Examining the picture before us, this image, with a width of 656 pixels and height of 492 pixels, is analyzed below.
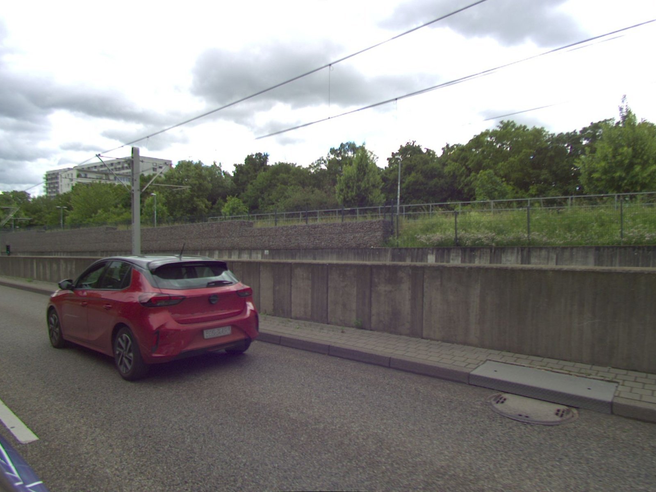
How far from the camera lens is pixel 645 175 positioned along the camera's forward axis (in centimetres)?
1724

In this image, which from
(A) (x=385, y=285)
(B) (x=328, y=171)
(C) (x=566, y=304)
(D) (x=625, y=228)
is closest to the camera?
(C) (x=566, y=304)

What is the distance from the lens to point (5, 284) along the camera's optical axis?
18.0 metres

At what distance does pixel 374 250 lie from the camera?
16961 millimetres

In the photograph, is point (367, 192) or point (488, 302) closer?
point (488, 302)

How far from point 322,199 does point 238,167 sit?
69.3ft

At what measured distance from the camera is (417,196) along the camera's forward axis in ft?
146

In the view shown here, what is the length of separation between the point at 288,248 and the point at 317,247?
2.00 meters

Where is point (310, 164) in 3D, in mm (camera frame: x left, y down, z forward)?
(2261, -10475, 53951)

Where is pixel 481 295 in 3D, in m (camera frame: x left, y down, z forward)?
(-1.98, 0.62, 5.27)

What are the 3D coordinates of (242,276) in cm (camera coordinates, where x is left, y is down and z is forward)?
(87, 30, 416)

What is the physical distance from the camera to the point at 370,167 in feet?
90.5

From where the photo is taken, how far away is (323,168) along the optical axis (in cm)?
5156

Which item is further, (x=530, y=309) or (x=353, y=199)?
(x=353, y=199)

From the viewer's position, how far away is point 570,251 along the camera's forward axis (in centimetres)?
1233

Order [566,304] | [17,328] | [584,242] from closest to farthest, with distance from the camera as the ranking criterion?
[566,304] < [17,328] < [584,242]

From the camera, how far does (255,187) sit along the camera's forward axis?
57.3 m

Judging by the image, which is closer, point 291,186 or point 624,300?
point 624,300

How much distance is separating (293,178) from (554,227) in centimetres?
4042

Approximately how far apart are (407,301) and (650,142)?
17.7m

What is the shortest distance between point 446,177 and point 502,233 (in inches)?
1229

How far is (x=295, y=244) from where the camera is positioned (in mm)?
20774

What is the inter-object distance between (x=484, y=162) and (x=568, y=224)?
30600mm
